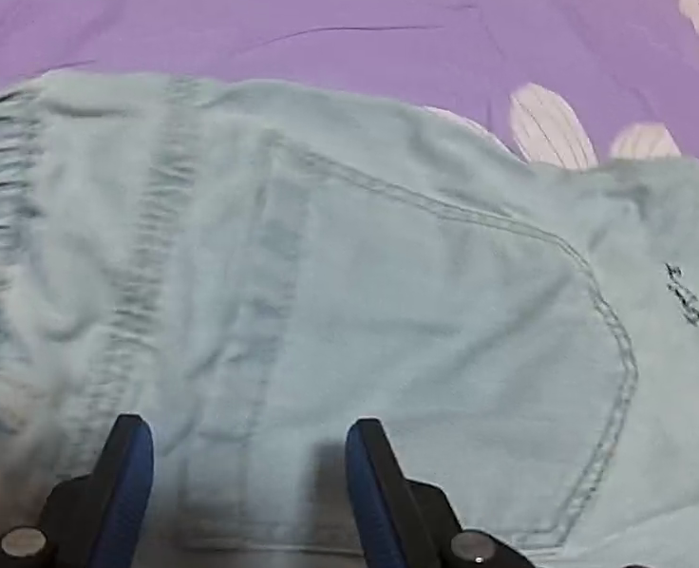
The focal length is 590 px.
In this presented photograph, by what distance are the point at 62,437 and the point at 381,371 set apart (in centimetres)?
7.5

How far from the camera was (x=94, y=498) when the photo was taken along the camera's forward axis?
0.081 meters

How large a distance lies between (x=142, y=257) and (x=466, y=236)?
0.293 feet

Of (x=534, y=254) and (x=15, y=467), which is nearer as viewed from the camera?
(x=15, y=467)

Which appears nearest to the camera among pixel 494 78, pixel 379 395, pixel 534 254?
pixel 379 395

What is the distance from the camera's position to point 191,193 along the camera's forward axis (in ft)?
0.438

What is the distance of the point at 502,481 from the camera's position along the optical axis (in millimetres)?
133

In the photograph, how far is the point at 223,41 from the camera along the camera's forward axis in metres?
0.230

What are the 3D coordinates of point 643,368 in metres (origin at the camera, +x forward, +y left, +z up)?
(0.161, -0.091, -0.025)

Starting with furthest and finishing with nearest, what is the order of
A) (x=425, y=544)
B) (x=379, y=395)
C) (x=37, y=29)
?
(x=37, y=29) > (x=379, y=395) > (x=425, y=544)

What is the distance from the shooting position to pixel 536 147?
0.815ft

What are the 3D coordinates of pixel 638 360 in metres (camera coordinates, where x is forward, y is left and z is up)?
(0.162, -0.090, -0.023)

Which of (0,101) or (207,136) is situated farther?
(207,136)

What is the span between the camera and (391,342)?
14.3 centimetres

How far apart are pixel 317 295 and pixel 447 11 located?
0.802 feet

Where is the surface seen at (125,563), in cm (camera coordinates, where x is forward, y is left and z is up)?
(8.1, 3.5, -4.5)

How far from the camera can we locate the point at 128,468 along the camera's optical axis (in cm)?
9.0

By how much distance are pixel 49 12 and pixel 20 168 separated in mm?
151

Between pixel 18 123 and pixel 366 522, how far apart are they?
114 millimetres

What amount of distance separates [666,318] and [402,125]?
0.372 ft

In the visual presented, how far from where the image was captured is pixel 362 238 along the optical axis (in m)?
0.154

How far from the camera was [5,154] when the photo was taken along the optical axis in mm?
113

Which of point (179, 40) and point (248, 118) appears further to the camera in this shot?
point (179, 40)
